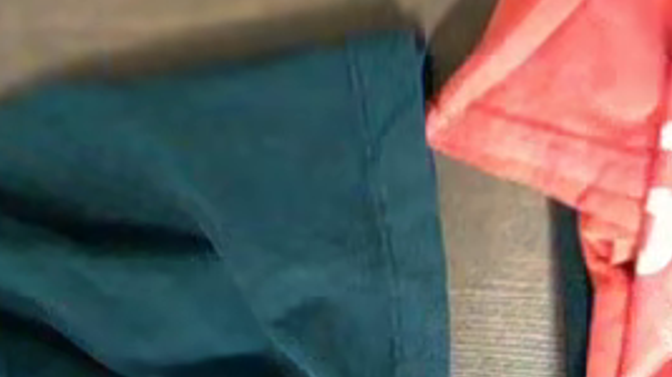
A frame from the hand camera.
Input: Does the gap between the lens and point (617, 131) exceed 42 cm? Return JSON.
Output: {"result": false}
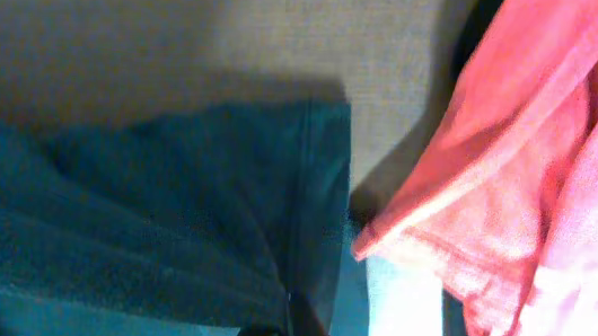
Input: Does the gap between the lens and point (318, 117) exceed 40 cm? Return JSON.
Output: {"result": false}
